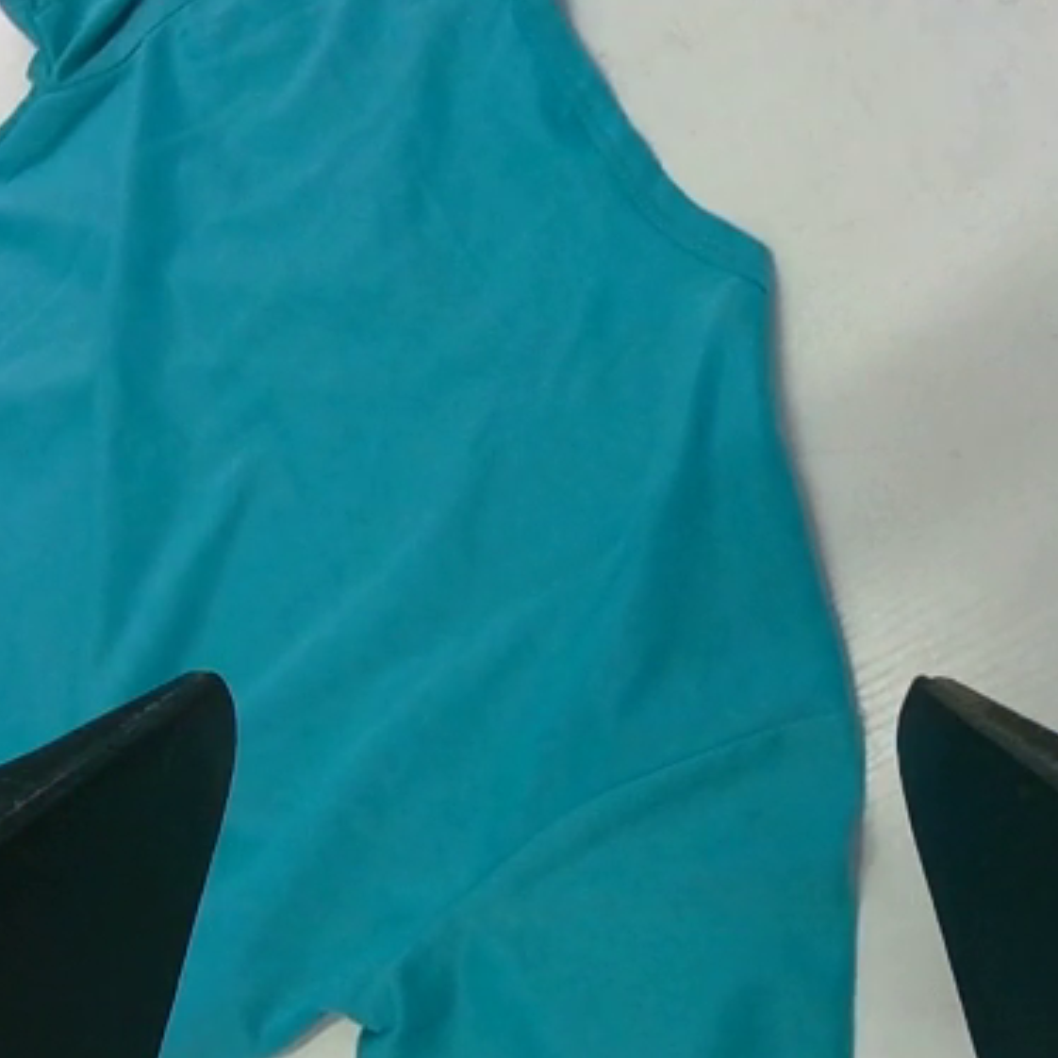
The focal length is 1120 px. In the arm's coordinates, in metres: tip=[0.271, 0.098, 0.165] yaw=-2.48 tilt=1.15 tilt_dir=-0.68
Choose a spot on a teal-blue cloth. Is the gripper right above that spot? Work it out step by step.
Teal-blue cloth: pixel (318, 363)
Where the gripper would land: (831, 741)
Error right in the picture ~ -0.178 m
Error up in the picture ~ 0.138 m
Picture right, in the arm's axes = (cos(yaw), sin(yaw)) = (cos(-2.48), sin(-2.48)) = (-0.789, -0.614)
Picture up, in the arm's axes = (-sin(yaw), cos(yaw)) = (0.614, -0.789)
Move = error right * picture right + error up * picture up = -0.178 * (-0.789, -0.614) + 0.138 * (0.614, -0.789) = (0.225, 0.000) m
Goal = tip + move = (0.271, 0.098) + (0.225, 0.000) = (0.496, 0.098) m
Distance to move = sqrt(0.225**2 + 0.000**2) = 0.225 m
Lined up (within 0.02 m)? 0.225 >= 0.02, so no
